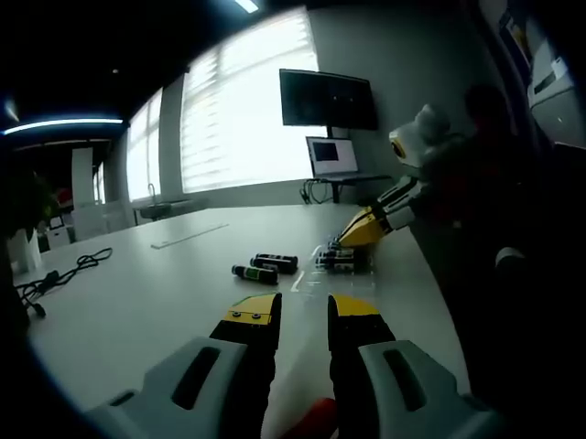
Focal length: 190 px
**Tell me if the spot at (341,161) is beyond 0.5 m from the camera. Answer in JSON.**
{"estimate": true}

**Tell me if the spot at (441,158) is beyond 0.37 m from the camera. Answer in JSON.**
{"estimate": false}

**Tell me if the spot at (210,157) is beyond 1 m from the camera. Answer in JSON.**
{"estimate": true}

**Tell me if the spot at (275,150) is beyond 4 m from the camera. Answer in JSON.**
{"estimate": false}

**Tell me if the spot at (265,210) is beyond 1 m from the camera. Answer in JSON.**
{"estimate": false}

